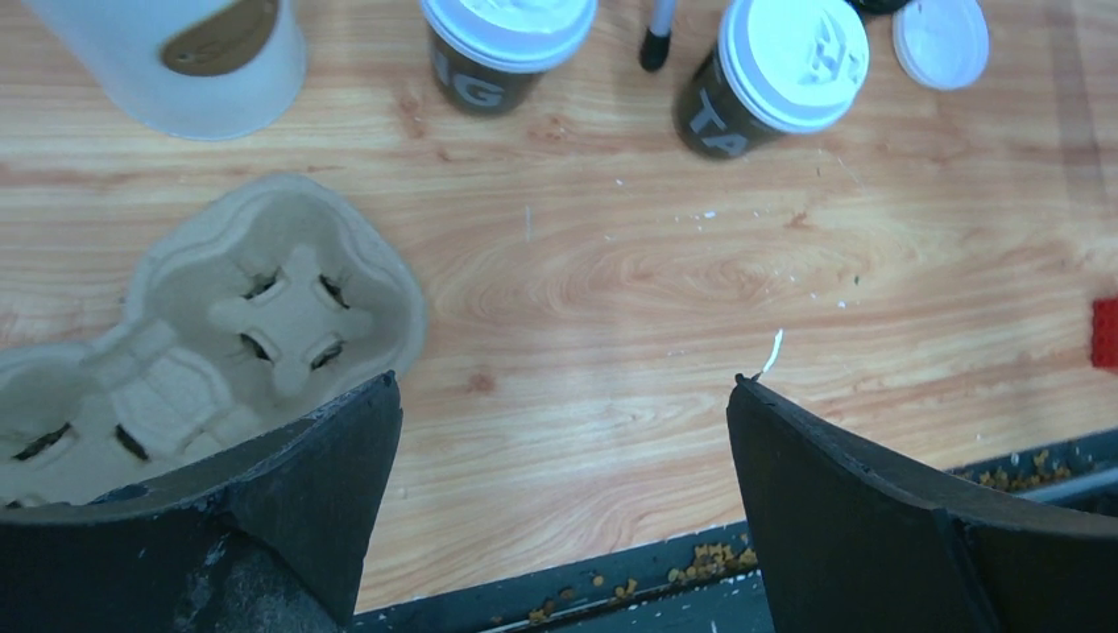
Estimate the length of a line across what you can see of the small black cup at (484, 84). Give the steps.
True size ≈ 5.4 cm
Edge pixels: (432, 63), (523, 100)
Apparent size = √((523 - 432)² + (100 - 63)²) = 98 px
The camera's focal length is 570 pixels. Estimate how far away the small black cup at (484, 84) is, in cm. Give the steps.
Distance = focal length × true size / apparent size = 570 × 5.4 / 98 = 31.4 cm
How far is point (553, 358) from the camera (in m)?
0.357
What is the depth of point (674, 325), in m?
0.384
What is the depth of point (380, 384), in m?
0.133
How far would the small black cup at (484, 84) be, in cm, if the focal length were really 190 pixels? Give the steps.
Distance = focal length × true size / apparent size = 190 × 5.4 / 98 = 10.5 cm
